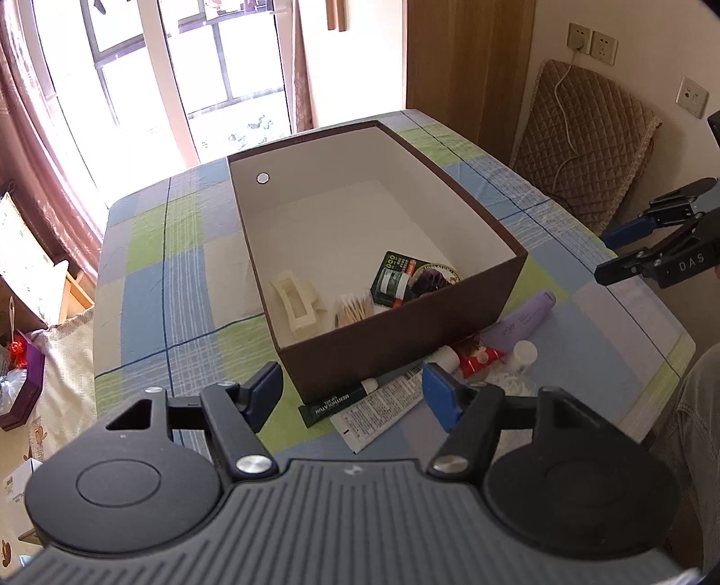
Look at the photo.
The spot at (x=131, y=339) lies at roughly 379 mm from the camera.
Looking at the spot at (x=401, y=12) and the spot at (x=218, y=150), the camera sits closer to the spot at (x=401, y=12).
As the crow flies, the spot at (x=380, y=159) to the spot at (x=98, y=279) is 524 mm.
